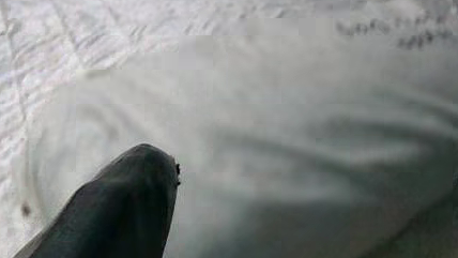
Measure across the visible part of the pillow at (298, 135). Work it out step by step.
Real size ≈ 26.8 cm
Endpoints: (240, 29), (364, 253)
Size in pixels = √((364 − 240)² + (253 − 29)²) = 256 px
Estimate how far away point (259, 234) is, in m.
0.30
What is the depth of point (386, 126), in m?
0.39
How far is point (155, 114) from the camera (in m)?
0.36
